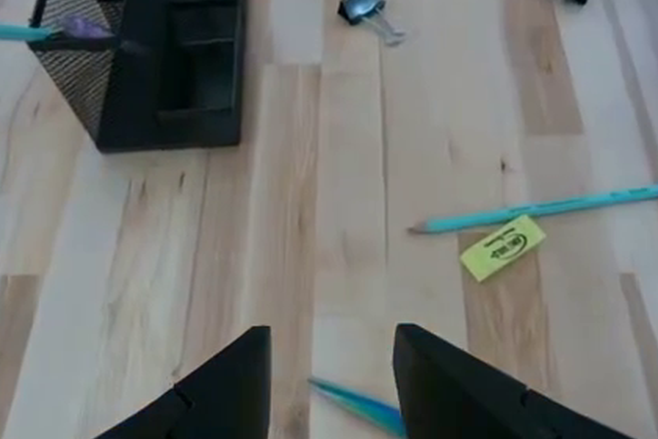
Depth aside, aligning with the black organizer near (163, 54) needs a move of 9.8 centimeters left and 7.1 centimeters up.
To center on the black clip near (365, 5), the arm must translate right.
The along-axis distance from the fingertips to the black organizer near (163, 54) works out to 27.9 centimeters.
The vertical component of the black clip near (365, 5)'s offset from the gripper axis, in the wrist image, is 11.0 centimeters up.
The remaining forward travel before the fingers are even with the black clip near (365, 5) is 34.6 centimeters.
